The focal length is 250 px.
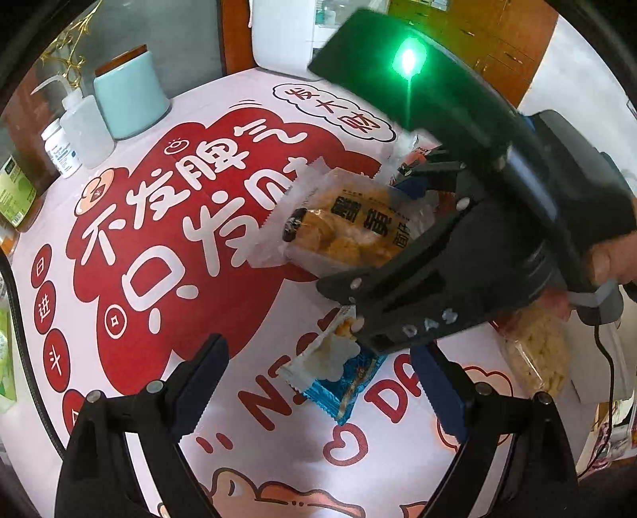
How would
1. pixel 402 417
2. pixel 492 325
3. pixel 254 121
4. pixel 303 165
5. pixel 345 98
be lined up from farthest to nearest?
1. pixel 345 98
2. pixel 254 121
3. pixel 303 165
4. pixel 492 325
5. pixel 402 417

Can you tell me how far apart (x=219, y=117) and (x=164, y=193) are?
15.1cm

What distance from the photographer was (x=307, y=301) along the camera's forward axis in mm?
172

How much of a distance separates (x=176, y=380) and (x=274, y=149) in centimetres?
24.2

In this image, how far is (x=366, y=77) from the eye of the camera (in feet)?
0.169

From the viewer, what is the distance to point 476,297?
6.3 cm

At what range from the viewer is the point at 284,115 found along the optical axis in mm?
279

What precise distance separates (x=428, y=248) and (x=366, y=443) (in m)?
0.130

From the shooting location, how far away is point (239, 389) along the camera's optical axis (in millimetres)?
140

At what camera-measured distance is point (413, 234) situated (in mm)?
153

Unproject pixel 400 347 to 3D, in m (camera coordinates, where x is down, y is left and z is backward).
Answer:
(0.030, -0.033, -0.089)

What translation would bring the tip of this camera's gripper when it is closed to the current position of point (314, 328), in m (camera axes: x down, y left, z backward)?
(0.004, 0.001, -0.033)

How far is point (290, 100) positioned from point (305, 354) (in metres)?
0.347

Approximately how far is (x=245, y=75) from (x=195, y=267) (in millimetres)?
425

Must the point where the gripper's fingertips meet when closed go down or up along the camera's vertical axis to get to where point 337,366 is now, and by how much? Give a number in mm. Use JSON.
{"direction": "down", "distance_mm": 20}

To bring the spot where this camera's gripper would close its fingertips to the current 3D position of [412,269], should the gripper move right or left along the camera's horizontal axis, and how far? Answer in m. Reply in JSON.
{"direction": "right", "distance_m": 0.037}

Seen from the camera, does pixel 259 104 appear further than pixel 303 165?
Yes

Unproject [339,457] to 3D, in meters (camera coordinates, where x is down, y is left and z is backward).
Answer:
(0.121, -0.015, -0.125)

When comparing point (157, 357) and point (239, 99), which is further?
point (239, 99)

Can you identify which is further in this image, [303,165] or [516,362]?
[303,165]

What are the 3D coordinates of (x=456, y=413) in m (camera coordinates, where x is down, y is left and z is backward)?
(0.050, -0.049, -0.065)

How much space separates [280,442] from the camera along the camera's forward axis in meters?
0.127

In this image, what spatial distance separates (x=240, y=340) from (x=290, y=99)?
34.3 cm

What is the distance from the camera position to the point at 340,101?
0.314m

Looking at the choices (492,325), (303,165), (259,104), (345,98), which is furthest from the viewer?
(345,98)

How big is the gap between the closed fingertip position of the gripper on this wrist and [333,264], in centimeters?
4.4

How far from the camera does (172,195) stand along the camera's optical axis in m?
0.206
